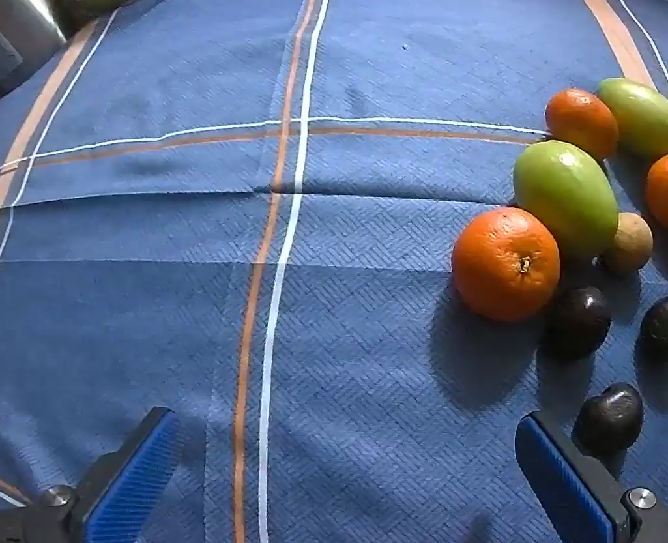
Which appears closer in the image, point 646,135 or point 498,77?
point 646,135

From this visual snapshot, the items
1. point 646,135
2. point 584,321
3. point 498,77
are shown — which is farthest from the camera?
point 498,77

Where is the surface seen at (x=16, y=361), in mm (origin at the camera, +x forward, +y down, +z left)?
(164, 46, 174)

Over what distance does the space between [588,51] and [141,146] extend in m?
0.274

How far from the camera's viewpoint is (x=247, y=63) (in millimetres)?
212

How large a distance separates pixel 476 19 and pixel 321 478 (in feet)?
0.857

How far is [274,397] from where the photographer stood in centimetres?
14.4

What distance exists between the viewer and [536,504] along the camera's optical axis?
0.116 meters

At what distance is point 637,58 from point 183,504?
0.356 m

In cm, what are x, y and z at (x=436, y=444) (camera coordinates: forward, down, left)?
(13.1, 6.2, -3.7)

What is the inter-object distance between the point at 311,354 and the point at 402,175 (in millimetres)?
84

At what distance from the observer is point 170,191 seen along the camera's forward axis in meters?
0.182

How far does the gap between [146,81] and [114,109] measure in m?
0.028

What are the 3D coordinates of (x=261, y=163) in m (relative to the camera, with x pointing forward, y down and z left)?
(0.181, -0.051, 0.034)

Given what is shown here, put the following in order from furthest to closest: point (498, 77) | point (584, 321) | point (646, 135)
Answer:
point (498, 77), point (646, 135), point (584, 321)

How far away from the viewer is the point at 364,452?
132mm

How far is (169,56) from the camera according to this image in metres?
0.228

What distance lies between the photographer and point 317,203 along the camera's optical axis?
0.170 metres

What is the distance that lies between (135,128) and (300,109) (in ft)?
0.334

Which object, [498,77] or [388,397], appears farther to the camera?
[498,77]

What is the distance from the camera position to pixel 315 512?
12.7 centimetres

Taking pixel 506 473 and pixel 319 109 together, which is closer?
pixel 506 473

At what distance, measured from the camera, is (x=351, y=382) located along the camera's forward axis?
0.467ft
